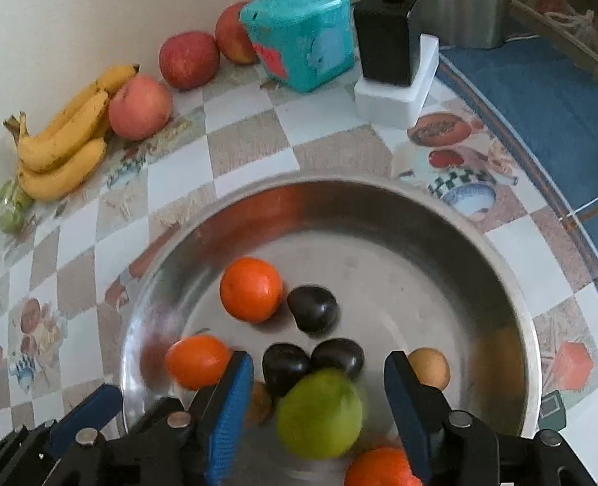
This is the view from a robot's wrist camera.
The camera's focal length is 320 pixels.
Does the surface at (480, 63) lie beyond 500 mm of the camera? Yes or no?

no

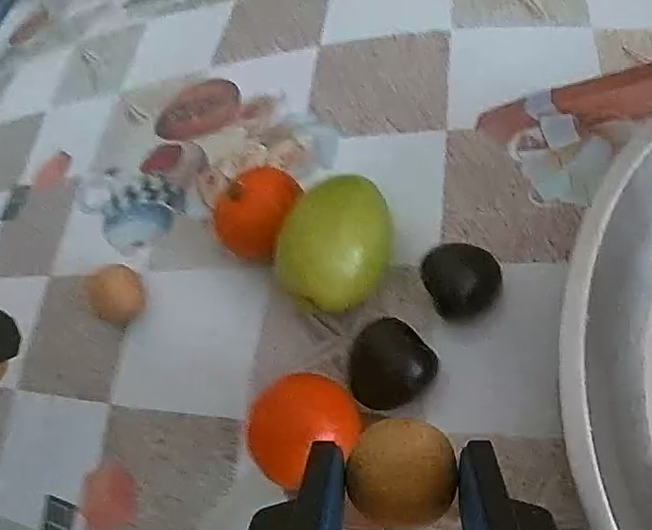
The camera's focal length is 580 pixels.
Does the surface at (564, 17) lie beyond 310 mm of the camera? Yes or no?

no

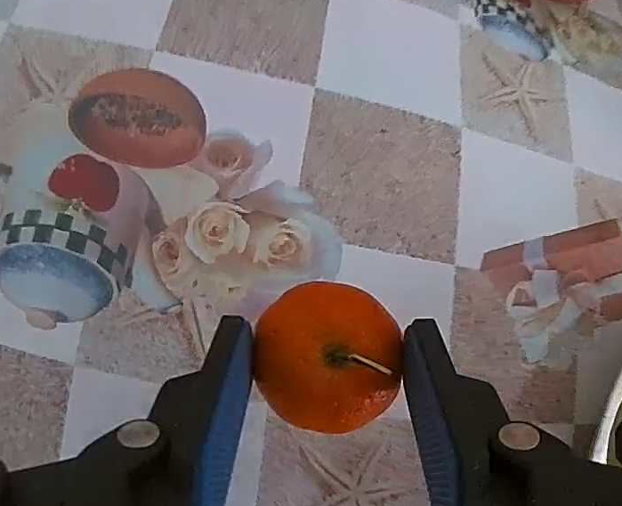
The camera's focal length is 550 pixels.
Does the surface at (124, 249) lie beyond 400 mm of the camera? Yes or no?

no

